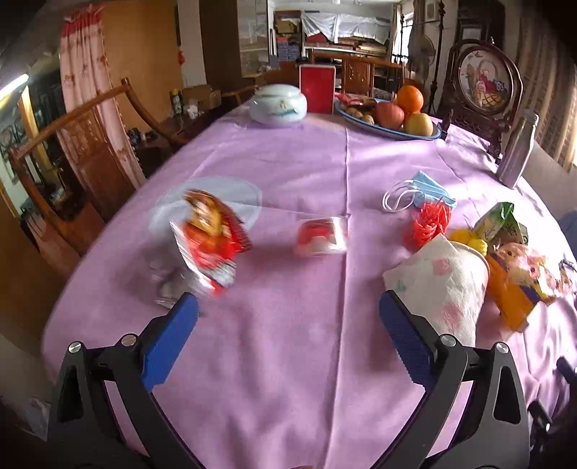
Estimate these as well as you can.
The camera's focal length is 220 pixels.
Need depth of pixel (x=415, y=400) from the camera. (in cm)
The camera is 11.0 centimetres from pixel (x=415, y=400).
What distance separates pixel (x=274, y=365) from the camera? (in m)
Somewhere near 0.141 metres.
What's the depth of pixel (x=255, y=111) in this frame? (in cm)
I'd say 43.5 centimetres.
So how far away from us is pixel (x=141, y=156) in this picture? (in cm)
It's about 140.5 centimetres away.
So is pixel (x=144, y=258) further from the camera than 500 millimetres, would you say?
Nope.
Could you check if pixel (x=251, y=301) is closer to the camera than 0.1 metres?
Nope.
